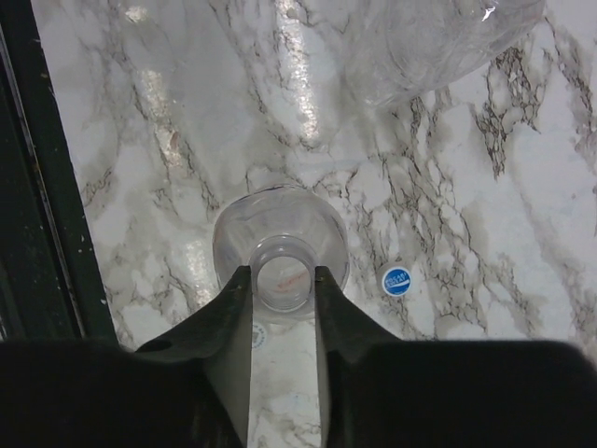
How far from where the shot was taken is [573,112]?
336 millimetres

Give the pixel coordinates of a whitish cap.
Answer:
(256, 334)

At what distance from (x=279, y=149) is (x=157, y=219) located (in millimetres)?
126

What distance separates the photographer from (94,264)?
13.22 inches

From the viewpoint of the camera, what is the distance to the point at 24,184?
317 millimetres

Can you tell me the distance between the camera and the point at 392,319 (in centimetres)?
35.6

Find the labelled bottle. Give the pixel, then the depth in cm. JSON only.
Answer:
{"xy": [280, 213], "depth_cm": 18.0}

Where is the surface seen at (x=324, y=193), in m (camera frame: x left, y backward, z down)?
(-0.021, -0.332, -0.029)

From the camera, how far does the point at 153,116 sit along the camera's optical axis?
0.313 metres

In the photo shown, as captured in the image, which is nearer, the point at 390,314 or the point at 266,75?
the point at 266,75

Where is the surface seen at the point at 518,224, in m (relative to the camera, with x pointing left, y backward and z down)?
(-0.209, -0.349, -0.001)

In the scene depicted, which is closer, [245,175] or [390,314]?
[245,175]

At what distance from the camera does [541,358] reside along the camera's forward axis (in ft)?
0.108

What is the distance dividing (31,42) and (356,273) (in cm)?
34.2

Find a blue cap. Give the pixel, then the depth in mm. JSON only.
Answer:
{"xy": [396, 280], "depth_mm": 334}

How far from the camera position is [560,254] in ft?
1.170

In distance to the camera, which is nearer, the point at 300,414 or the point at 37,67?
the point at 37,67

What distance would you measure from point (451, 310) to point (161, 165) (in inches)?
12.00

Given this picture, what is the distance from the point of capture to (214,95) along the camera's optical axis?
1.027 ft

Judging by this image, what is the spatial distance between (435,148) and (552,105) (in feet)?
0.384
